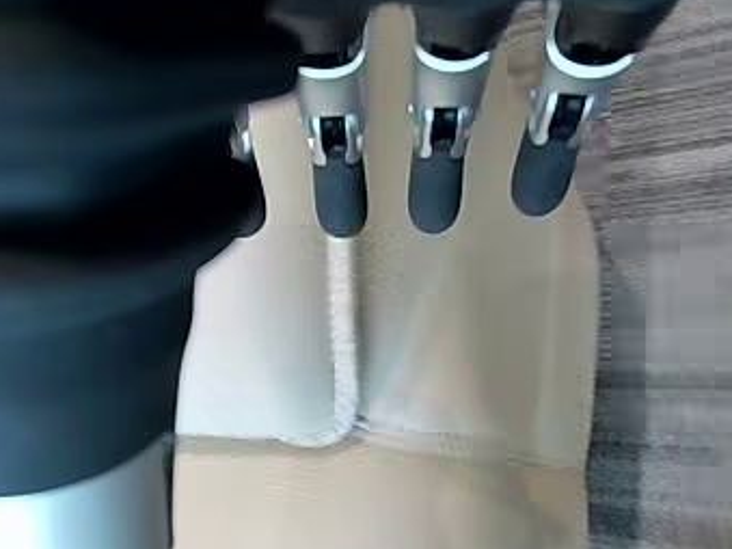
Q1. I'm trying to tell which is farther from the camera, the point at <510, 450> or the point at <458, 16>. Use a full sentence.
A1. As for the point at <510, 450> and the point at <458, 16>, the farther away is the point at <510, 450>.

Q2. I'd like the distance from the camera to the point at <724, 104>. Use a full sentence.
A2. The estimated depth of the point at <724, 104> from the camera is 649 millimeters.

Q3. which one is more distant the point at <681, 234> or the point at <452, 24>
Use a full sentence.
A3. Of the two, the point at <681, 234> and the point at <452, 24>, the farther is the point at <681, 234>.

